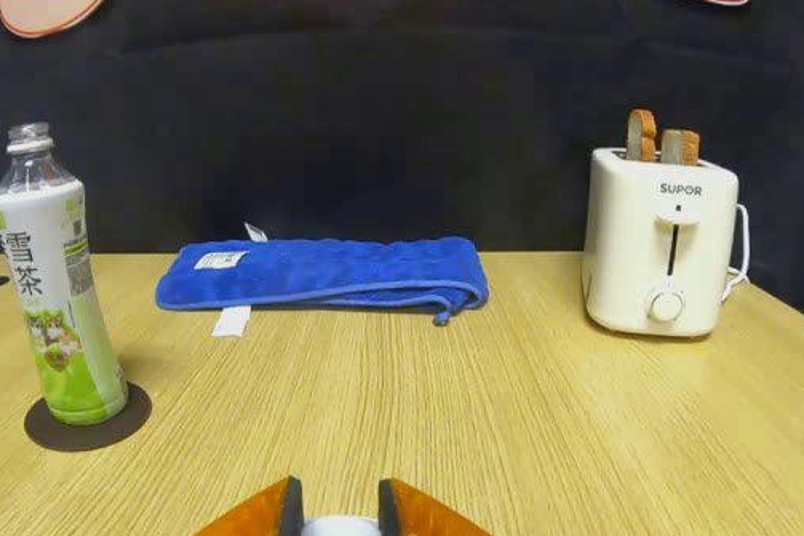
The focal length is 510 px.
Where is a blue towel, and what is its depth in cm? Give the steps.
Location: (304, 272)
Edge pixels: (158, 285), (484, 280)
Size in pixels = sqrt((484 - 158)**2 + (285 - 280)**2) = 326 px
Physical size ~ 34.7 cm
Depth = focal length * physical size / size in pixels = 510 * 34.7 / 326 = 54.3 cm
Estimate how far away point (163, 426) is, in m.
0.309
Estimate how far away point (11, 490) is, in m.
0.228
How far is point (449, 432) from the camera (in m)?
0.295
